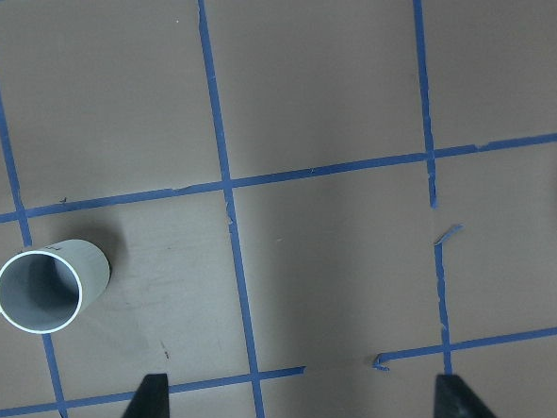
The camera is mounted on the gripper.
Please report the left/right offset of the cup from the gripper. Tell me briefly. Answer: For the cup: 0.269 m to the left.
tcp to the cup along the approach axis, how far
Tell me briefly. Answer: 0.341 m from the fingertips.
